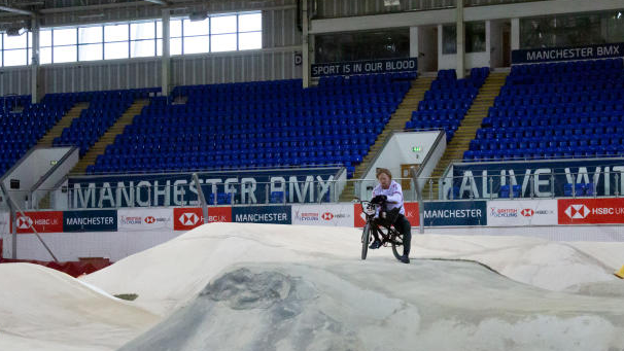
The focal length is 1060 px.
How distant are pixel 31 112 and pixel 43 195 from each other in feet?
52.3

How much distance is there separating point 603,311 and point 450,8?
104ft

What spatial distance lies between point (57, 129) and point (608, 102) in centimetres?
2440

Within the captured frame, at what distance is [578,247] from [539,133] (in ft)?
39.9

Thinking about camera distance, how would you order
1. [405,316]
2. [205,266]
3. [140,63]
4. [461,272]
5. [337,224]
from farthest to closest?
[140,63], [337,224], [205,266], [461,272], [405,316]

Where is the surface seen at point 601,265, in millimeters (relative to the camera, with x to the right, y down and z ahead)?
(6665, 2058, 24044)

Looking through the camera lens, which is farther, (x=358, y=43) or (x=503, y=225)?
(x=358, y=43)

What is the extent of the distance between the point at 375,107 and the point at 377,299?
29065 millimetres

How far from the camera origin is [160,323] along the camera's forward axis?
1432cm

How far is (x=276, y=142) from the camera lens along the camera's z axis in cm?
4120

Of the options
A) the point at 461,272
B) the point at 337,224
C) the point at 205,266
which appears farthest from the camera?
the point at 337,224

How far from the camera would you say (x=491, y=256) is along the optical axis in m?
24.3

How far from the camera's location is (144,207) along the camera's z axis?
1345 inches

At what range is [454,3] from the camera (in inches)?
1684

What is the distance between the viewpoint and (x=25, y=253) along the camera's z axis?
36096 mm

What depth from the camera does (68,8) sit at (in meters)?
49.6

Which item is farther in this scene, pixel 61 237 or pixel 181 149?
pixel 181 149

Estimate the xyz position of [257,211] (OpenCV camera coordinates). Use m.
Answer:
(-1.66, 1.11, 32.88)

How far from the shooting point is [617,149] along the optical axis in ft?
113

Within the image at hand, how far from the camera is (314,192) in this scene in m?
32.5

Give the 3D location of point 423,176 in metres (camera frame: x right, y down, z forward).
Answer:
(3.92, 0.03, 37.15)

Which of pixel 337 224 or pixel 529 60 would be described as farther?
pixel 529 60

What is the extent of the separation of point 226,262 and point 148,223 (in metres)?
9.66
